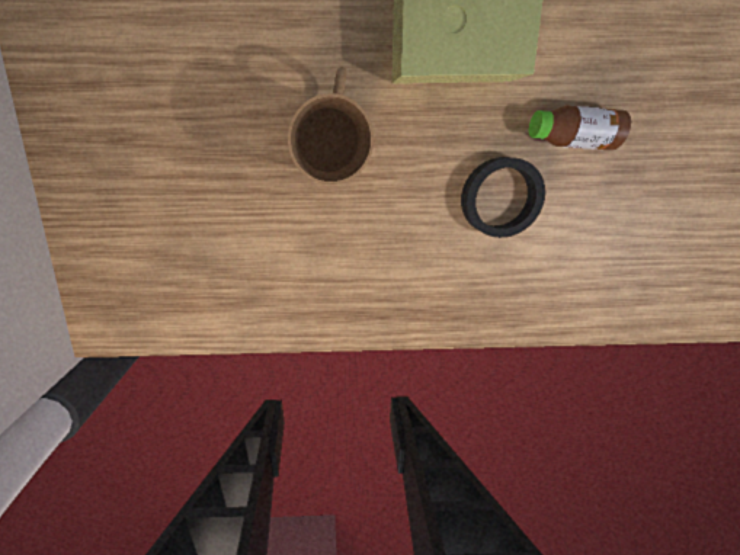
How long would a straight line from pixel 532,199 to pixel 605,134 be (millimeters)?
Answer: 101mm.
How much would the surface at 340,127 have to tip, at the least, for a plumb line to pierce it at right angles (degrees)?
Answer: 0 degrees.
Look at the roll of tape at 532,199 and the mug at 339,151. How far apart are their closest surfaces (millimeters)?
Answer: 142mm.
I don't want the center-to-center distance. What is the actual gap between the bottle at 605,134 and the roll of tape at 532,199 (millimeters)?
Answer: 26mm.
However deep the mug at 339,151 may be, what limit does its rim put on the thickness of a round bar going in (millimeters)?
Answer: 78mm.
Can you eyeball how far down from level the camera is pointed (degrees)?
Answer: 71 degrees.
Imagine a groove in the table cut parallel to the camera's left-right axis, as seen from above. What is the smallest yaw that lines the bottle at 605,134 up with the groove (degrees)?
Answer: 5 degrees.
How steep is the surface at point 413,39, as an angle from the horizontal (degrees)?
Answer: 0 degrees.
